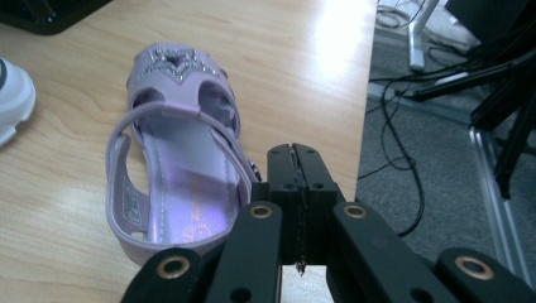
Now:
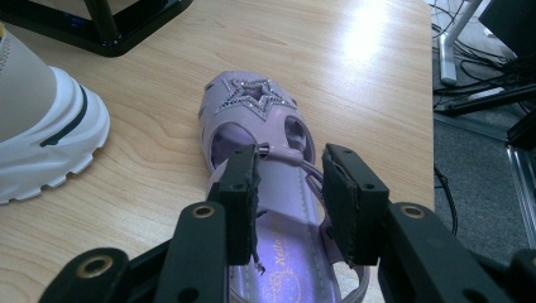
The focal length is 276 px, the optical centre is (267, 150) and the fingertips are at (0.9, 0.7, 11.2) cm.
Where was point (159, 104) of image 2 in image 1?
[95, 80]
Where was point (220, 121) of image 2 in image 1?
[139, 87]
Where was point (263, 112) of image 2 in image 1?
[180, 78]
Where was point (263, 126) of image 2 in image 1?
[177, 90]
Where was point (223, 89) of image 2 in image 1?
[147, 58]
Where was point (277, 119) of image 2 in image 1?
[193, 83]
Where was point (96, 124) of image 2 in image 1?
[18, 96]
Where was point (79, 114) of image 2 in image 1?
out of view
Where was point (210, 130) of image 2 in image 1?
[130, 97]
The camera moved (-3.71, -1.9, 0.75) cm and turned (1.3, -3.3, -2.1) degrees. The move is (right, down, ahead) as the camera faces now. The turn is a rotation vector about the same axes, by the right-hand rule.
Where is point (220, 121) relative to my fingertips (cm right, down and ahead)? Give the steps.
Same point in image 1: (139, 87)
Lens distortion: small
Corrected for the turn = (139, 87) rotated by (-1.3, 3.3, 2.1) degrees = (161, 91)
Shift in x = 161 − 220 = -59 px
Pixels from centre = 161 − 267 = -106 px
Depth = (focal length × move right − pixels from centre × move ahead) ÷ shift = (276 × (-3.71) − (-106) × 0.75) ÷ (-59) = (-1023.96 − (-79.5)) ÷ (-59) = -944.46 ÷ (-59) = 16.0 cm
Right of the camera = (x − centre x) × depth ÷ focal length = (220 − 267) × 16.0 ÷ 276 = -2.7 cm
Down from the camera = (y − centre y) × depth ÷ focal length = (121 − 150) × 16.0 ÷ 276 = -1.7 cm
Offset = (right, down, depth) − fingertips = (-2.7, -1.7, 16.0) − (0.9, 0.7, 11.2) = (-3.6, -2.4, 4.8) cm
Between the fingers? no
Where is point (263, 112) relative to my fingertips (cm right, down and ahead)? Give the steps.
Same point in image 1: (180, 78)
Lens distortion: small
Corrected for the turn = (180, 78) rotated by (-1.3, 3.3, 2.1) degrees = (200, 83)
Shift in x = 200 − 263 = -63 px
Pixels from centre = 200 − 267 = -67 px
Depth = (focal length × move right − pixels from centre × move ahead) ÷ shift = (276 × (-3.71) − (-67) × 0.75) ÷ (-63) = (-1023.96 − (-50.25)) ÷ (-63) = -973.71 ÷ (-63) = 15.5 cm
Right of the camera = (x − centre x) × depth ÷ focal length = (263 − 267) × 15.5 ÷ 276 = -0.2 cm
Down from the camera = (y − centre y) × depth ÷ focal length = (112 − 150) × 15.5 ÷ 276 = -2.1 cm
Offset = (right, down, depth) − fingertips = (-0.2, -2.1, 15.5) − (0.9, 0.7, 11.2) = (-1.1, -2.8, 4.3) cm
Between the fingers? no
